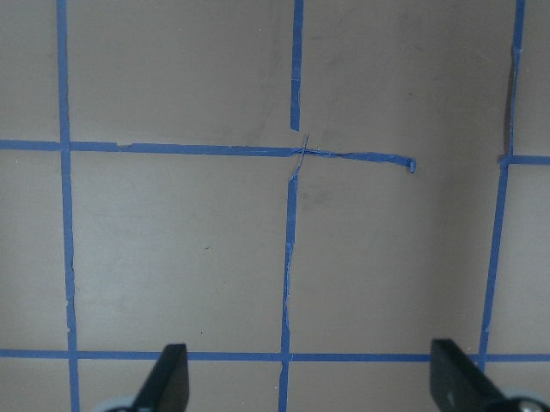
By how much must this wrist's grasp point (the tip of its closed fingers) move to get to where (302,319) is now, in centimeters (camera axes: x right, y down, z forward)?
(1.9, 7.2, 30.2)

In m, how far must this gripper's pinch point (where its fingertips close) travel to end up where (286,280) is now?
0.29

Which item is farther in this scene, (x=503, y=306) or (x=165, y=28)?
(x=503, y=306)

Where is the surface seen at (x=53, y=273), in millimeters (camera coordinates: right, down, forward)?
(-248, 73, 443)

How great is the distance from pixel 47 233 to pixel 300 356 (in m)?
0.32

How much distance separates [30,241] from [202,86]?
10.02 inches

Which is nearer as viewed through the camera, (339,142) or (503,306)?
(339,142)

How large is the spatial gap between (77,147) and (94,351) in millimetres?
233

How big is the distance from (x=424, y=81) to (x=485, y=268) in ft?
0.74

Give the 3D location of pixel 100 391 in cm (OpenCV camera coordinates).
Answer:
(-20.6, 21.6, 46.6)

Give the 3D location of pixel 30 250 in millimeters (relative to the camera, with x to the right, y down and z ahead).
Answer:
(-271, 47, 439)

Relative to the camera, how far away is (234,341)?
46.3 cm

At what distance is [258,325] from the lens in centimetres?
46.1

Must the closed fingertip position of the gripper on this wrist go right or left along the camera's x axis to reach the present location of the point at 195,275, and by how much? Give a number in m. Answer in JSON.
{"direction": "left", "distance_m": 0.103}

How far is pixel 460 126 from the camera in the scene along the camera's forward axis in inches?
17.18

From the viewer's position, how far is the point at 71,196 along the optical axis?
1.417 ft

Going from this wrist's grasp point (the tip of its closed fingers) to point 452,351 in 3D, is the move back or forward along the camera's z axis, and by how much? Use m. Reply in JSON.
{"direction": "back", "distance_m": 0.027}

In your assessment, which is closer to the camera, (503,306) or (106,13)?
(106,13)

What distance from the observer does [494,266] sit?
462 mm

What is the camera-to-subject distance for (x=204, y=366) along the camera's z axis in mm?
466

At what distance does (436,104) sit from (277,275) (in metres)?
0.26

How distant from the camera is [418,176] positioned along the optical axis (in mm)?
443

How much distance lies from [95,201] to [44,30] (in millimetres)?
182

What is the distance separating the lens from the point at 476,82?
430 millimetres

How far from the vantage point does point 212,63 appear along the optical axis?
1.369 ft
